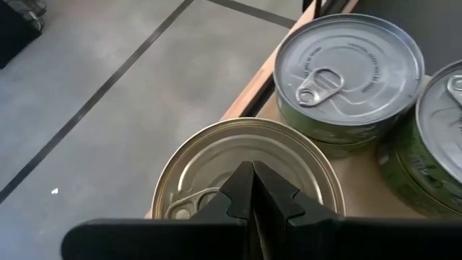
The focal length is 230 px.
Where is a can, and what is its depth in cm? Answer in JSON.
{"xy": [349, 65], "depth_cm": 14.2}
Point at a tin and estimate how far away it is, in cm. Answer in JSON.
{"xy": [429, 136], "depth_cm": 11.8}
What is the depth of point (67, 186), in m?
1.293
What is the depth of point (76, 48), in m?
1.800
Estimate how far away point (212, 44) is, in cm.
151.6
